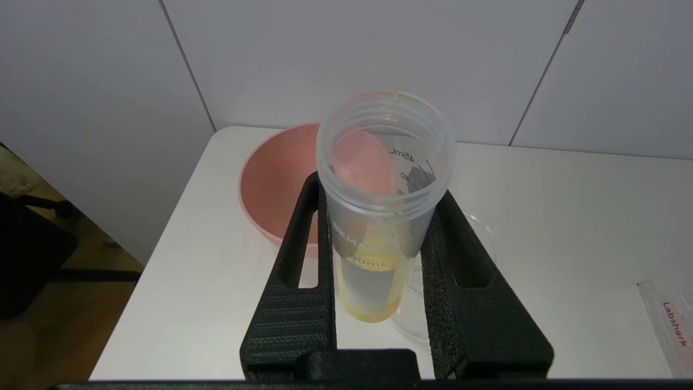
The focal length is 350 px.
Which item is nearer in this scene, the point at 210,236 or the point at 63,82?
the point at 210,236

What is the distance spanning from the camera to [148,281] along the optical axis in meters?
0.357

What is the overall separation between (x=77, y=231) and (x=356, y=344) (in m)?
1.396

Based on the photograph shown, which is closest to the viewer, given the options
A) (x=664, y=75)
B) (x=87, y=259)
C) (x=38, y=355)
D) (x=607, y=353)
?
(x=607, y=353)

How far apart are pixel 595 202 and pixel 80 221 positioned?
62.44 inches

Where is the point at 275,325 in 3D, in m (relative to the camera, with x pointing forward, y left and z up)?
(0.071, 0.014, -0.027)

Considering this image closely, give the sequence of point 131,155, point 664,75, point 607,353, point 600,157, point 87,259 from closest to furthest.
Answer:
point 607,353 → point 664,75 → point 600,157 → point 131,155 → point 87,259

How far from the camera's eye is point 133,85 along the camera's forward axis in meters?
0.449

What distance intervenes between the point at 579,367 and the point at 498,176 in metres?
0.210

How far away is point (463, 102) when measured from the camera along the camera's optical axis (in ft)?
1.327

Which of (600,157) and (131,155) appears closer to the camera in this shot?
(600,157)

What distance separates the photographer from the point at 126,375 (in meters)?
0.306

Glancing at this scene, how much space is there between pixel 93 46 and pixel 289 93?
0.236m

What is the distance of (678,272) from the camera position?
0.341 meters

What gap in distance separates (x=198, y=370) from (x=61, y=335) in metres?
1.108

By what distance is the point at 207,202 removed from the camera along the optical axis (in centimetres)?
41.3

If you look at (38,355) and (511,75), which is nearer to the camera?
(511,75)

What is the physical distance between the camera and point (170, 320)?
1.093 feet

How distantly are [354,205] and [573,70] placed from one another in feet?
1.230

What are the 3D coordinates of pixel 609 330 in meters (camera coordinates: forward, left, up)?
(0.311, -0.240, -0.125)

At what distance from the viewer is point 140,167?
0.599 meters

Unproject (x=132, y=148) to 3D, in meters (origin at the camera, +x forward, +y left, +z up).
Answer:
(0.559, 0.339, 0.070)

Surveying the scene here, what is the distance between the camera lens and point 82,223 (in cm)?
131.3
